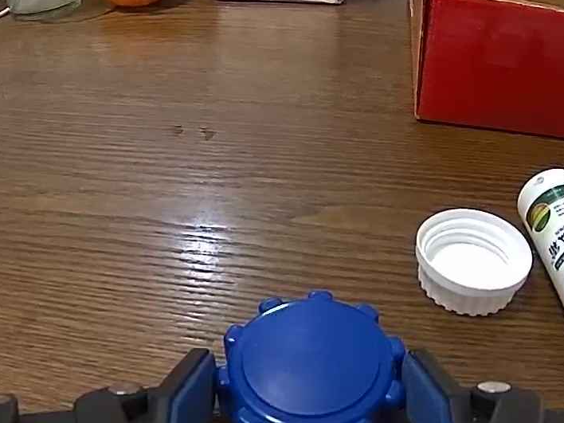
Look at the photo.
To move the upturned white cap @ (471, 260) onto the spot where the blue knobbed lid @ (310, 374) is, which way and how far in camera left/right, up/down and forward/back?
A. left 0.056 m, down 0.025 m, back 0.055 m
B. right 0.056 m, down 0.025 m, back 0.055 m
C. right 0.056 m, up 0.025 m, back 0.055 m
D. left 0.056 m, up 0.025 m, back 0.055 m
A. left 0.056 m, down 0.025 m, back 0.055 m
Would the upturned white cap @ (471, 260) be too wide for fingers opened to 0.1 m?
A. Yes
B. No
B. No
